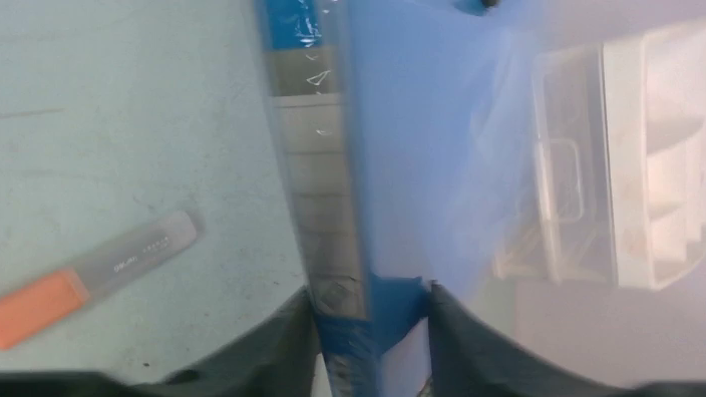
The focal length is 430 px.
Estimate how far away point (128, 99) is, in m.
0.262
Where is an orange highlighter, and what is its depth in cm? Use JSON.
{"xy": [27, 310], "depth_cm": 21.3}
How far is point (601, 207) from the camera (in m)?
0.405
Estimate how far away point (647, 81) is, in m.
0.387
